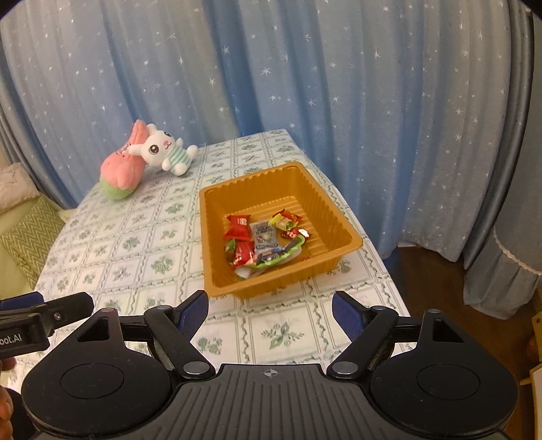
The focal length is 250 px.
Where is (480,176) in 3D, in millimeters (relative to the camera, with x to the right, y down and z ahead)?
(889, -246, 778)

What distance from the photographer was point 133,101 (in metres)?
0.858

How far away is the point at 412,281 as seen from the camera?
1.128m

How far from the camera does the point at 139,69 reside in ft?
2.294

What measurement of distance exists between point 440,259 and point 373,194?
0.630 m

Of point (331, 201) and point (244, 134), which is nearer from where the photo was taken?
point (331, 201)

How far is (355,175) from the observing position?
0.965 metres

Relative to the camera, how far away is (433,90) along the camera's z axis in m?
0.691

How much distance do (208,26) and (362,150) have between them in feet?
2.306

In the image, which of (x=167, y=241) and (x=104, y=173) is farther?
(x=104, y=173)

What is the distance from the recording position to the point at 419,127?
811 mm

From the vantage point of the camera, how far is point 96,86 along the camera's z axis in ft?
2.433

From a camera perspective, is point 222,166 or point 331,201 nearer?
point 331,201

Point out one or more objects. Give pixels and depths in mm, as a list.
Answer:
- tray (346, 234): 337 mm

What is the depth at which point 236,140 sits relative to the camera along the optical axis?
82.2 cm

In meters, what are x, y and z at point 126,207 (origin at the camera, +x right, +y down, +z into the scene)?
(-0.396, -0.074, 0.620)

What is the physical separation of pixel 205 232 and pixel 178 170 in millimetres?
360

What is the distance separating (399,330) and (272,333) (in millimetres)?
250
